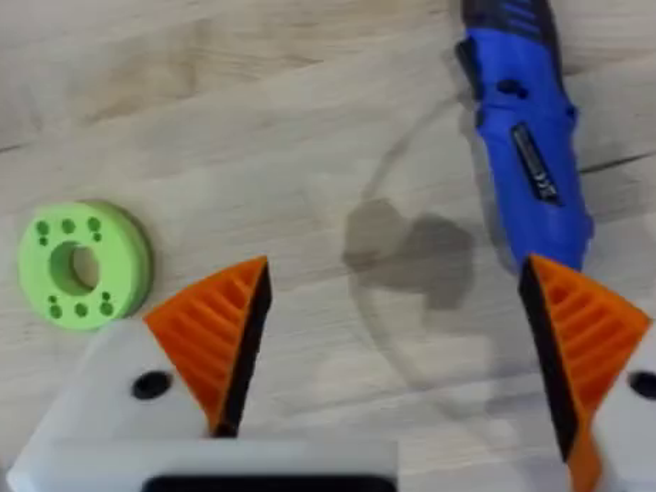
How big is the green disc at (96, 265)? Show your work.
Physical size ≈ 9.1 cm
Opposite edges: (19, 265), (151, 265)
Size in the image = 151 − 19 = 132 px
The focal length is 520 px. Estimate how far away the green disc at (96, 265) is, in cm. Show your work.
Depth = focal length × physical size / size in the image = 520 × 9.1 / 132 = 35.8 cm
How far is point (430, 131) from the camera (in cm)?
32.9
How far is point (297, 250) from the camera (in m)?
0.350
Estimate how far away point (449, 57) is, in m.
0.322
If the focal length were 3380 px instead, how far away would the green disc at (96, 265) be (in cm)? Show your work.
Depth = focal length × physical size / size in the image = 3380 × 9.1 / 132 = 233.0 cm
